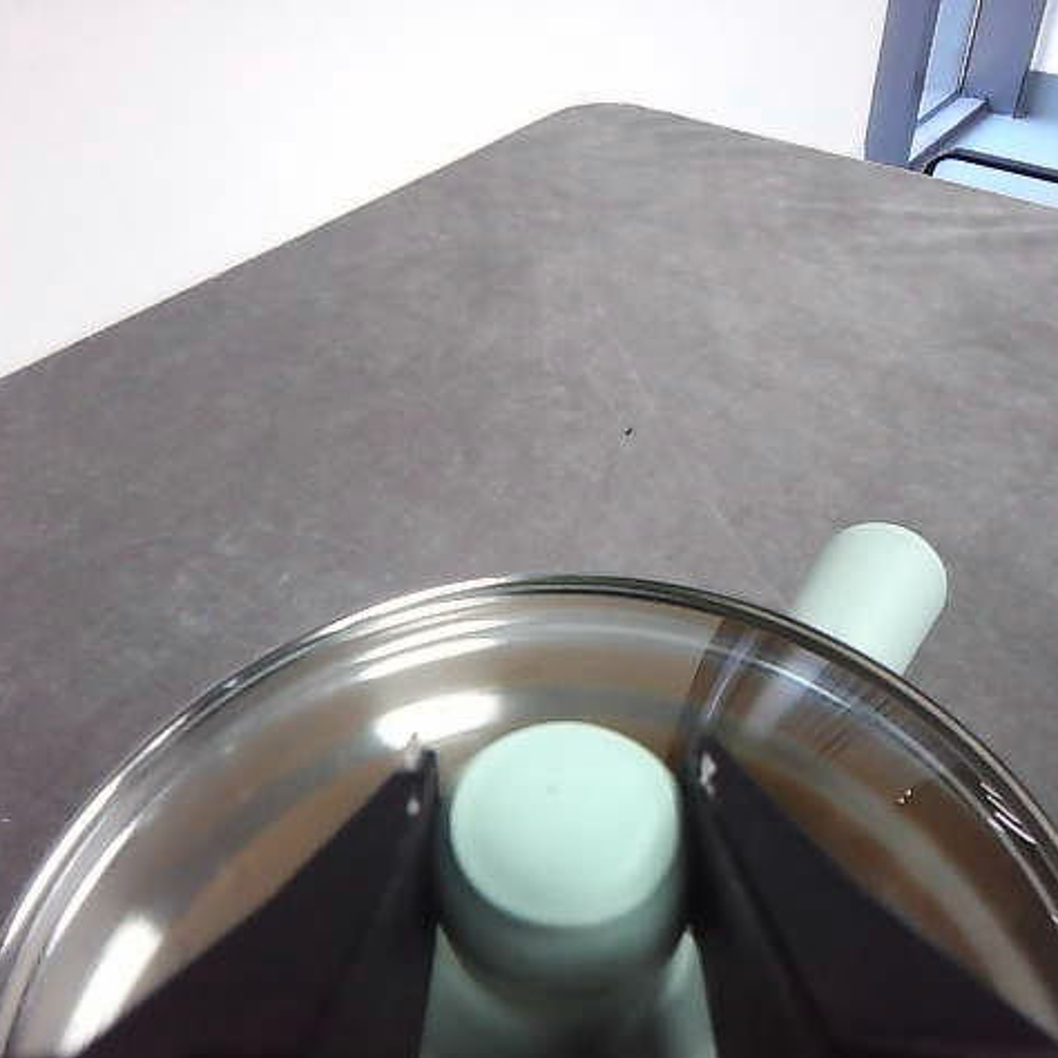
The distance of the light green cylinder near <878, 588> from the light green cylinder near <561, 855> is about 155 mm.
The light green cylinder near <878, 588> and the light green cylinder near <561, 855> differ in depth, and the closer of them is the light green cylinder near <561, 855>.
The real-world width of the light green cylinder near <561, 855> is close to 26 mm.
